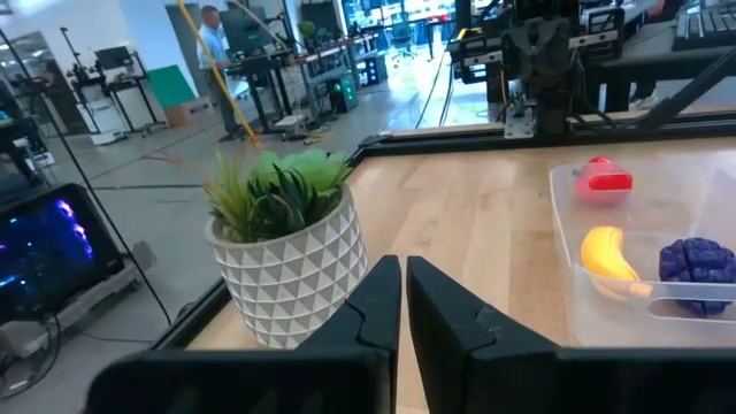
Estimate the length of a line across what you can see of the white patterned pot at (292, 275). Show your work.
Physical span ≈ 12.4 cm
Edge pixels: (229, 289), (366, 254)
Span in pixels = √((366 - 229)² + (289 - 254)²) = 141 px
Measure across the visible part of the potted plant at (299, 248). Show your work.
Physical span ≈ 12.7 cm
Edge pixels: (214, 253), (363, 245)
Span in pixels = √((363 - 214)² + (253 - 245)²) = 149 px
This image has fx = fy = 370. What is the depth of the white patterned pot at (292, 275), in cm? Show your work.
Depth = focal length · physical span / span in pixels = 370 · 12.4 / 141 = 32.5 cm
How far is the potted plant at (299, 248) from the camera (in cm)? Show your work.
Depth = focal length · physical span / span in pixels = 370 · 12.7 / 149 = 31.5 cm
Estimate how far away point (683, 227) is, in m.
0.39
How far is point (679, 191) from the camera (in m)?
0.38
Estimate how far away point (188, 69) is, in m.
5.52
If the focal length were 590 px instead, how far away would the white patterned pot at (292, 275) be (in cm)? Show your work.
Depth = focal length · physical span / span in pixels = 590 · 12.4 / 141 = 51.9 cm
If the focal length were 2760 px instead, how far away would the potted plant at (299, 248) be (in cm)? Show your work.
Depth = focal length · physical span / span in pixels = 2760 · 12.7 / 149 = 235.2 cm
